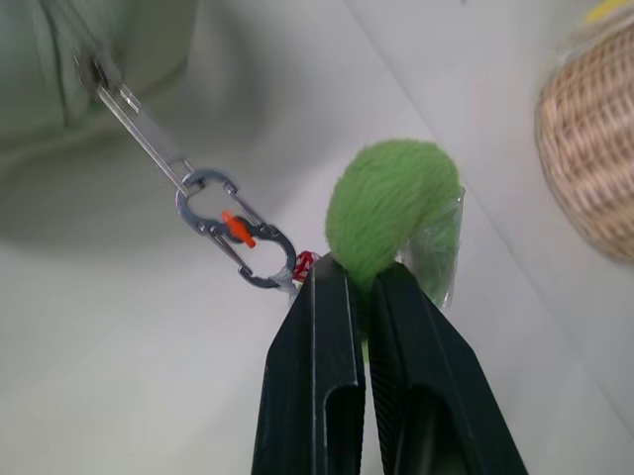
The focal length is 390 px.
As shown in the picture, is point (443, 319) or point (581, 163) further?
point (581, 163)

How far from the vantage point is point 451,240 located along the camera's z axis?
0.338 feet

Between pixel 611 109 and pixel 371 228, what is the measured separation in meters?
0.307

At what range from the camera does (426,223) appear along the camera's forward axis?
0.304ft

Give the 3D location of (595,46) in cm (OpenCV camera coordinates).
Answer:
(23.0, -15.6, 31.5)

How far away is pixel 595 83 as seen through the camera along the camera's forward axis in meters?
0.292

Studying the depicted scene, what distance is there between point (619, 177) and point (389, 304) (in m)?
0.325

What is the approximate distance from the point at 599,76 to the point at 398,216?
31.1cm

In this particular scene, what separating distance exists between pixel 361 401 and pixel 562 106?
1.137 feet

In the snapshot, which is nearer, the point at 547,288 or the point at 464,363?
the point at 464,363

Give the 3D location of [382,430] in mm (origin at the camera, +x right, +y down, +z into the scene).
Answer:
(13, 37, 74)

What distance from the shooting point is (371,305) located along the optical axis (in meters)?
0.080

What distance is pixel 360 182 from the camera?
79mm

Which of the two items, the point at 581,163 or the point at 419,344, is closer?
the point at 419,344

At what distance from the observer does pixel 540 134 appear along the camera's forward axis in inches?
13.18

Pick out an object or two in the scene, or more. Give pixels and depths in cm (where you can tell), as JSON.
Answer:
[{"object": "green plush keychain", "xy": [391, 212], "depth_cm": 7.9}, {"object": "taut metal clip", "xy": [232, 228]}]

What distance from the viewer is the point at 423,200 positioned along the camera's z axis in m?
0.086

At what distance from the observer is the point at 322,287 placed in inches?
2.96
